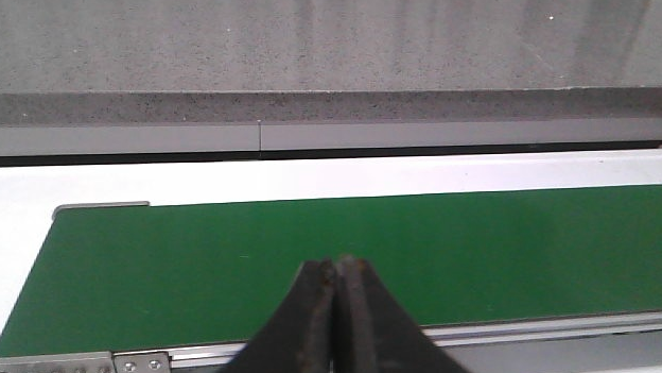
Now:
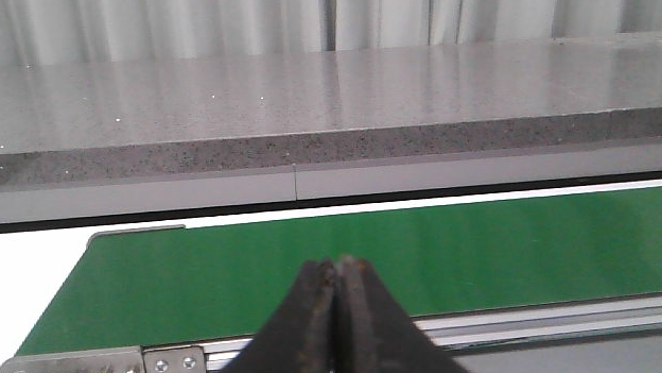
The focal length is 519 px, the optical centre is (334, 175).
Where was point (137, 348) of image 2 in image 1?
[107, 353]
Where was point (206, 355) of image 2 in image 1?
[170, 358]
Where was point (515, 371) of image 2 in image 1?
hidden
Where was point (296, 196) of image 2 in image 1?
[260, 146]
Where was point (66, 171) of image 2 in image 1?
[24, 114]
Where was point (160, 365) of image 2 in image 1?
[129, 366]
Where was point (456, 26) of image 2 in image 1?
out of view
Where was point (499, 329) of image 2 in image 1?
hidden
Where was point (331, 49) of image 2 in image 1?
out of view
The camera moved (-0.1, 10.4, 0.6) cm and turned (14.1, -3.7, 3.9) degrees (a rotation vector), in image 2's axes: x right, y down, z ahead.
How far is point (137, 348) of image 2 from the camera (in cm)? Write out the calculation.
Match in image 1: (107, 353)
Lens distortion: small
With the camera's turn undone = (107, 353) rotated by (-14.1, 3.7, -3.9) degrees = (138, 521)
Shift in y = 521 - 348 = 173 px
Pixels from centre = 521 - 175 = 346 px
Depth = (focal length · move down - pixels from centre · move ahead) / shift = (519 · 10.4 - 346 · 0.6) / 173 = (5397.6 - 207.6) / 173 = 5190 / 173 = 30.0 cm
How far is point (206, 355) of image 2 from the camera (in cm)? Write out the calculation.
Match in image 1: (170, 358)
Lens distortion: small
With the camera's turn undone = (170, 358) rotated by (-14.1, 3.7, -3.9) degrees = (206, 525)
Shift in y = 525 - 355 = 170 px
Pixels from centre = 525 - 175 = 350 px
Depth = (focal length · move down - pixels from centre · move ahead) / shift = (519 · 10.4 - 350 · 0.6) / 170 = (5397.6 - 210) / 170 = 5187.6 / 170 = 30.5 cm
